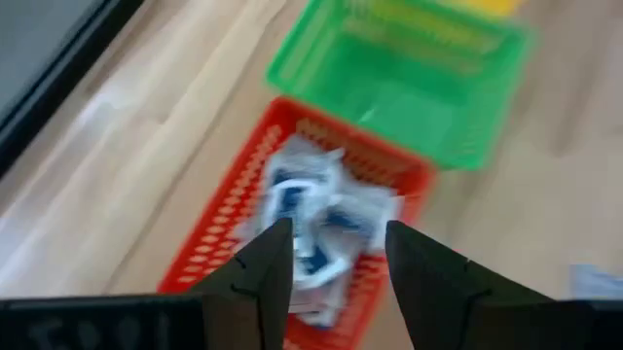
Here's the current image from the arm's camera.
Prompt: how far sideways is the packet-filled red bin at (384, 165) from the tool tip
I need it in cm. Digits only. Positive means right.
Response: 3.6

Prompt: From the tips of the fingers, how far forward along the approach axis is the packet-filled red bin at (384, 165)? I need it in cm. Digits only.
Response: 10.7

